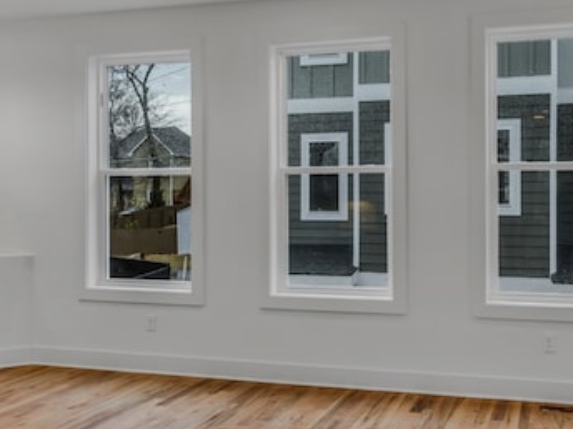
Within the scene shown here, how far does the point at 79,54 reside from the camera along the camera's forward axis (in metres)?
5.49

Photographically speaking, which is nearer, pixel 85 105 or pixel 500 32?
pixel 500 32

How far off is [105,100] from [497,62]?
9.42 ft

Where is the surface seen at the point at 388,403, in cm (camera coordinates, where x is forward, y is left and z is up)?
(442, -62, -115)

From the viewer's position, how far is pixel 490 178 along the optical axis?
455 centimetres

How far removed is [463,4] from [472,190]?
117cm

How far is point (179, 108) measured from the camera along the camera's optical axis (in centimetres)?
541

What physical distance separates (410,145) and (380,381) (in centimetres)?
154

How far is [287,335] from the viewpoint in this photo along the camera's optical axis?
4.97 meters

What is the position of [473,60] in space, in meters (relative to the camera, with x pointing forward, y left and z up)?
(4.51, -1.17, 0.96)

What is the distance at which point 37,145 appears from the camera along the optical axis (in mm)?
5636

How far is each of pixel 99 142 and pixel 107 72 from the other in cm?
53

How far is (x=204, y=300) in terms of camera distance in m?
5.17

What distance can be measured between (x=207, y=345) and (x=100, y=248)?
115 centimetres

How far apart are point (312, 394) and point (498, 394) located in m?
1.16

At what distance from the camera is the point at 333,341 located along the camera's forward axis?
4860 millimetres

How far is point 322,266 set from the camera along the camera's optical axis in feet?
16.5

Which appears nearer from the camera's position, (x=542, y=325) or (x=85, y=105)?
(x=542, y=325)

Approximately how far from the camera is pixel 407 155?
15.3 ft

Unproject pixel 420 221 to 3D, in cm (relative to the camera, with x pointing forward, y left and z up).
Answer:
(464, -86, -5)
